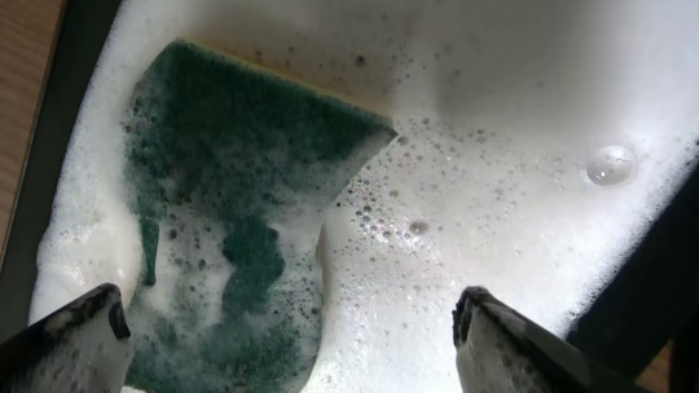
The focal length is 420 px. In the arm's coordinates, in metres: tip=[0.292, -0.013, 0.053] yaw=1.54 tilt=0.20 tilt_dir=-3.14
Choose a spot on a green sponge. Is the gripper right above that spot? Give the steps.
Green sponge: at (234, 238)
Going straight down, the gripper lands at: (286, 244)
Error right in the picture ≈ -0.015 m
Error up in the picture ≈ 0.003 m
Picture right, in the arm's axes = (cos(yaw), sin(yaw)) = (cos(1.54), sin(1.54)) = (0.031, 1.000)
Picture up, in the arm's axes = (-sin(yaw), cos(yaw)) = (-1.000, 0.031)
Move = error right * picture right + error up * picture up = -0.015 * (0.031, 1.000) + 0.003 * (-1.000, 0.031) = (-0.003, -0.015) m
Target = tip + move = (0.292, -0.013) + (-0.003, -0.015) = (0.289, -0.028) m
Distance to move = sqrt((-0.003)^2 + (-0.015)^2) = 0.015 m
Lined up (within 0.02 m)? 0.015 < 0.02, so yes
